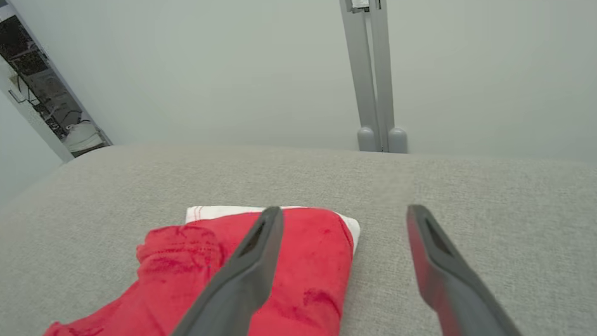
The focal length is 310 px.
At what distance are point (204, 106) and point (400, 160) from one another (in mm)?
656

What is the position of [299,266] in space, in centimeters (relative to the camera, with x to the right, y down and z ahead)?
(0.1, 6.9, 21.6)

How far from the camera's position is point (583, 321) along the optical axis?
0.547 ft

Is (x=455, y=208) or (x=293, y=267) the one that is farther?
(x=455, y=208)

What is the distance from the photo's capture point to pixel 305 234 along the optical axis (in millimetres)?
230

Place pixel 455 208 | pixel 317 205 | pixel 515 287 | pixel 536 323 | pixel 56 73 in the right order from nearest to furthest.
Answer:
pixel 536 323 → pixel 515 287 → pixel 455 208 → pixel 317 205 → pixel 56 73

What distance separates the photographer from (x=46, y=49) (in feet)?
3.419

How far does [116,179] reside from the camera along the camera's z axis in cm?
48.6

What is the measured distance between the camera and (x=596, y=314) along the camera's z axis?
16.7 cm

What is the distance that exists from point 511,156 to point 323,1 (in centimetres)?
46.0

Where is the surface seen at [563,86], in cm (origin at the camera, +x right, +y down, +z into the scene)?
(42.9, -13.4, 46.6)

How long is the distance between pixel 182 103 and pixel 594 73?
91.3 centimetres

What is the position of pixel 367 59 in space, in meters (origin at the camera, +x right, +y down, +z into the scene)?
(0.132, -0.205, 0.598)

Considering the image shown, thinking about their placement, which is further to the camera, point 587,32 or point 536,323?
point 587,32

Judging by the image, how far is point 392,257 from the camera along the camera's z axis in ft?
0.794

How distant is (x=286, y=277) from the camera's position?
0.213 m

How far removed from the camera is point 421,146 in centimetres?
65.6

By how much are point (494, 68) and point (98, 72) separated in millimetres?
1050

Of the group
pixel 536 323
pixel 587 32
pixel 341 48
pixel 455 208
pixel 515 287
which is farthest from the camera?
pixel 341 48

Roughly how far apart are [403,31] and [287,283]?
0.491 meters

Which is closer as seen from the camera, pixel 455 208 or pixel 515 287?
pixel 515 287

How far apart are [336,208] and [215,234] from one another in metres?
0.117

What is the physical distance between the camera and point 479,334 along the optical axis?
0.192ft
